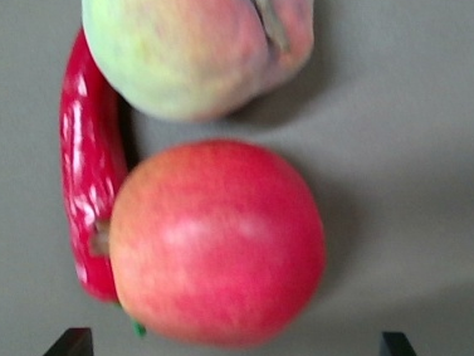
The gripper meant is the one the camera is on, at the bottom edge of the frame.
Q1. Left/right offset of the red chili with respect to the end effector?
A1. left: 6.4 centimetres

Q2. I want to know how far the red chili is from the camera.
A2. 19.8 centimetres

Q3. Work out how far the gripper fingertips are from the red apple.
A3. 4.2 centimetres

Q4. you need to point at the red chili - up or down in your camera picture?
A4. up

